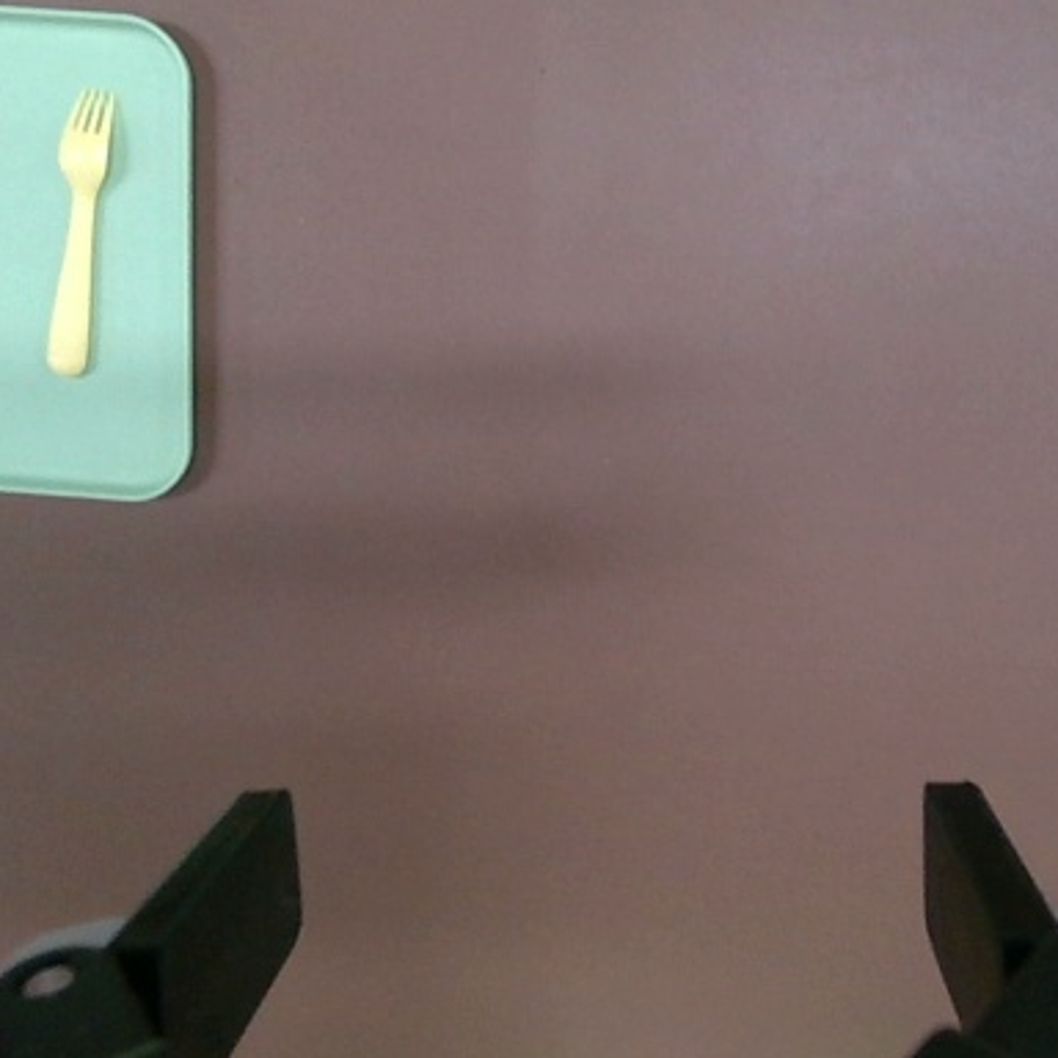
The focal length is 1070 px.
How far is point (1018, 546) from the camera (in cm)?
60.2
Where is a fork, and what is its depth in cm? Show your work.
Location: (84, 152)
Edges: (60, 372), (91, 90)
Size in the image = √((91 - 60)² + (372 - 90)²) = 284 px
Real size ≈ 15.5 cm
Depth = focal length · real size / size in the image = 1070 · 15.5 / 284 = 58.4 cm
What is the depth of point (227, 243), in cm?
58.7
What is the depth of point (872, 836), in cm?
63.3
